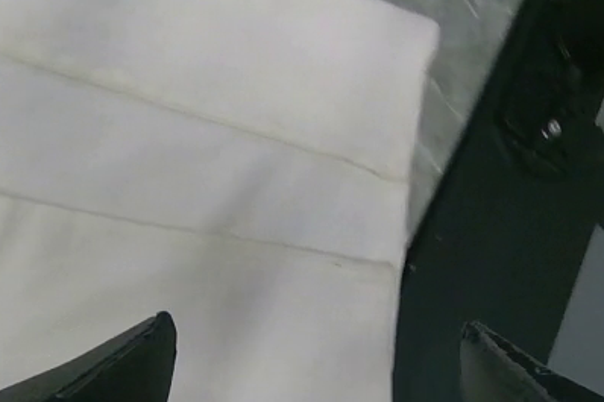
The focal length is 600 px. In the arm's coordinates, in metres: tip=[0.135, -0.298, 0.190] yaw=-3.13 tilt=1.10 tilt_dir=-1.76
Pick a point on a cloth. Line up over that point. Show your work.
Cloth: pixel (126, 119)
Spot straight below the gripper: (204, 352)
Gap right in the image ≈ -0.049 m
Gap up in the image ≈ 0.121 m
Image right, in the arm's axes = (cos(yaw), sin(yaw)) = (cos(-3.13), sin(-3.13)) = (-1.000, -0.012)
Image up, in the arm's axes = (-sin(yaw), cos(yaw)) = (0.012, -1.000)
Move = gap right · image right + gap up · image up = -0.049 · (-1.000, -0.012) + 0.121 · (0.012, -1.000) = (0.050, -0.120) m
Target = tip + move = (0.135, -0.298) + (0.050, -0.120) = (0.185, -0.418) m
Distance to move = √(0.050² + (-0.120)²) = 0.130 m
Lined up already (within 0.02 m)? 0.130 ≥ 0.02, so no
